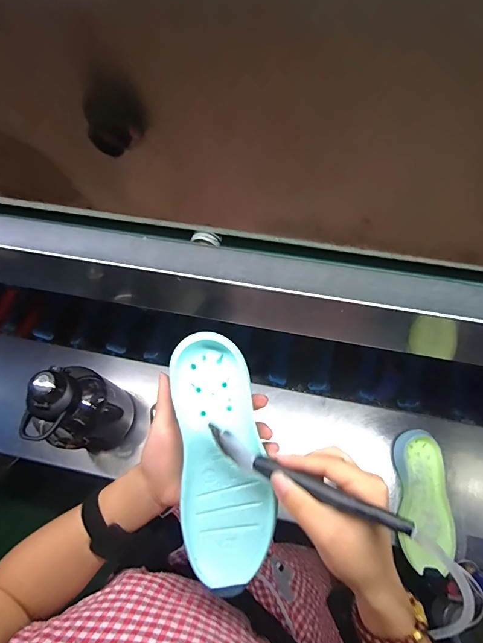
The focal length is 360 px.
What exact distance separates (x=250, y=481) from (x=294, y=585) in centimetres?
29.2

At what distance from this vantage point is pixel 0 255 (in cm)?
54.4

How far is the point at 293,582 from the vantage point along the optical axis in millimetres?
501

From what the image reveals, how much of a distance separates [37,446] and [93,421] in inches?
6.53

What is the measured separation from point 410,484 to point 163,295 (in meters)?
0.598

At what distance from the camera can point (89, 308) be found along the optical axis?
882 millimetres

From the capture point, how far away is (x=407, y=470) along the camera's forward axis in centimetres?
61.6

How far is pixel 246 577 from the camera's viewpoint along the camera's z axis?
11.78 inches

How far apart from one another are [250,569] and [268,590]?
0.571 feet

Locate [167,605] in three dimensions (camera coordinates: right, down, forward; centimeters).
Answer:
(-6.4, 24.7, 30.3)

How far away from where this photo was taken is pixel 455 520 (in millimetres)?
626

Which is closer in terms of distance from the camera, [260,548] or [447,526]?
[260,548]

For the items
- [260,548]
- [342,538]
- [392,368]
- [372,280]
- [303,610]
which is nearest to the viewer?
[342,538]

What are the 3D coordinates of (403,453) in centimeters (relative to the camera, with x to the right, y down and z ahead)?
(29.7, 24.3, 64.0)

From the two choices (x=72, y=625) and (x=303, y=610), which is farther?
(x=303, y=610)

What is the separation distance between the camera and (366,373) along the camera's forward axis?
837mm

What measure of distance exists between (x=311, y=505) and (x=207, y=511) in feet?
0.399

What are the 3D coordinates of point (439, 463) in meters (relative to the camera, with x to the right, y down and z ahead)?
(0.359, 0.259, 0.627)

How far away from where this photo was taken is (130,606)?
0.959 feet

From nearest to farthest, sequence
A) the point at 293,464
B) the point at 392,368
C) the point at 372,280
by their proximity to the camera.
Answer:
1. the point at 293,464
2. the point at 372,280
3. the point at 392,368

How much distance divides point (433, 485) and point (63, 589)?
1.935ft

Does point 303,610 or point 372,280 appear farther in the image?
point 303,610

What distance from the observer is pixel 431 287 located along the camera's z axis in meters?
0.336
